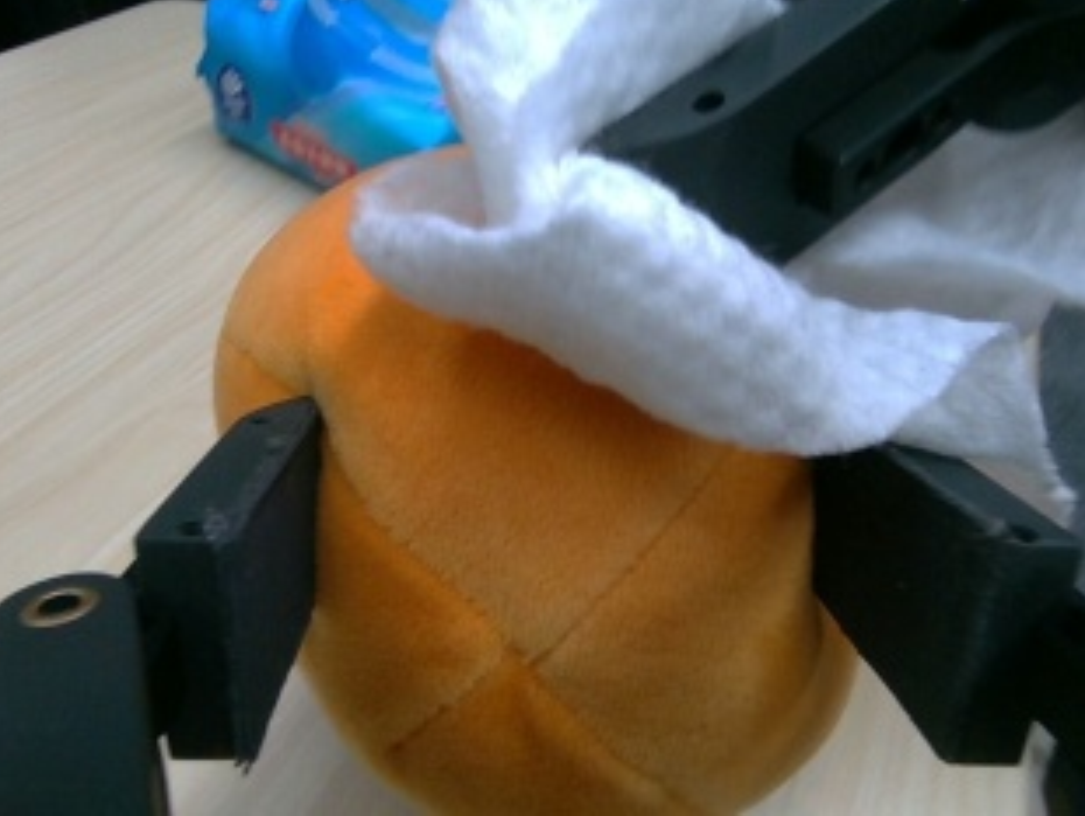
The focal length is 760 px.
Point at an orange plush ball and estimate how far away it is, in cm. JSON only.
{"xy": [575, 656], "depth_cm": 7.8}
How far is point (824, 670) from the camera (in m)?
0.09
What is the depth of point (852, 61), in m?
0.07
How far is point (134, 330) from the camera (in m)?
0.28
